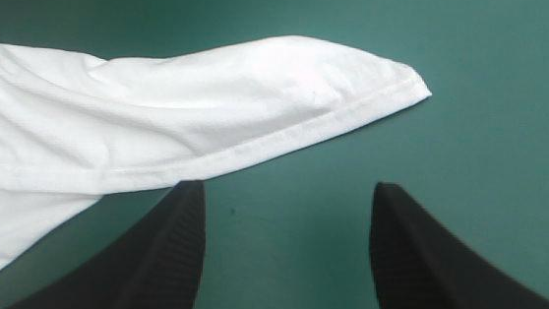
How big is the sideways gap from the hand to the white cloth at pixel (70, 128), and which way? Answer in a sentence.
Centering the tool tip on the white cloth at pixel (70, 128) calls for a sideways translation of 6.8 in left.
depth of the white cloth at pixel (70, 128)
Answer in a sentence.
The picture puts the white cloth at pixel (70, 128) at a depth of 15.5 in.
